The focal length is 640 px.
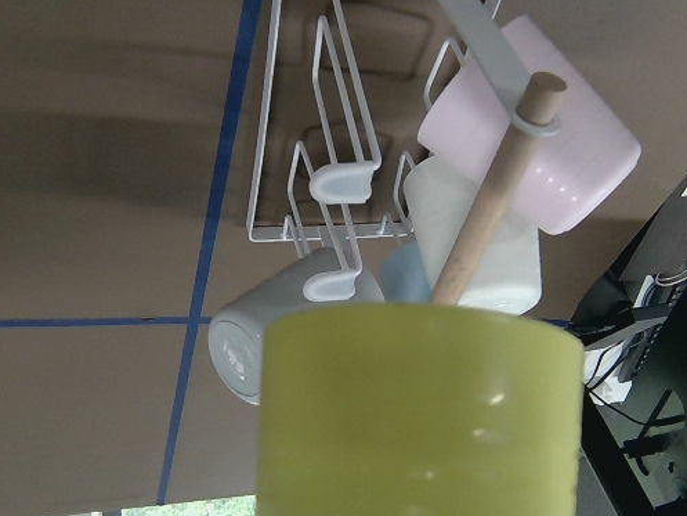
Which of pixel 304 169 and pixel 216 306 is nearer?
pixel 304 169

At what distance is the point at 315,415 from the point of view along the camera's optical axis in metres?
0.11

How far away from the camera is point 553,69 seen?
0.940 ft

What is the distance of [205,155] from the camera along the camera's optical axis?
16.76 inches

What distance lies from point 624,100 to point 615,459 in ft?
1.50

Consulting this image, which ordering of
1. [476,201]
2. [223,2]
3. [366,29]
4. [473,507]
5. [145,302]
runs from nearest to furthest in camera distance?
[473,507] < [476,201] < [223,2] < [366,29] < [145,302]

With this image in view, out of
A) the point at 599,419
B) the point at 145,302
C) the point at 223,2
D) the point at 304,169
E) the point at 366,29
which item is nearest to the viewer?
the point at 223,2

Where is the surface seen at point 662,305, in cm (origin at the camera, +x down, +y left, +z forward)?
(6.2, -42.2, 84.3)

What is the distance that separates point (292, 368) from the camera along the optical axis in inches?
4.47

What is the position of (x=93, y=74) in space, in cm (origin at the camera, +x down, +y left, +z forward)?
(-10.4, 14.1, 36.5)

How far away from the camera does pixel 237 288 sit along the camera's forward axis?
53.5cm

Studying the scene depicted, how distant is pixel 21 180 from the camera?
1.332 feet

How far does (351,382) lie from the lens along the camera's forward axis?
0.342 feet

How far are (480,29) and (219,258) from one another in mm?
294

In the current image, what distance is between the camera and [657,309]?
2.736 feet

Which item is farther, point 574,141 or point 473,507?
point 574,141

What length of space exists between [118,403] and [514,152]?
0.51 meters

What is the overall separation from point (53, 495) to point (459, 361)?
2.540 feet

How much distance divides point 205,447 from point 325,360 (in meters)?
0.68

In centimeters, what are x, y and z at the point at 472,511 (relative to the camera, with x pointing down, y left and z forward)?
(4.0, -2.0, 9.9)

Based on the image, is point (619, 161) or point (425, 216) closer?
point (619, 161)

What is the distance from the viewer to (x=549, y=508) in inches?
4.24

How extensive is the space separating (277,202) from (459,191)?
0.556ft
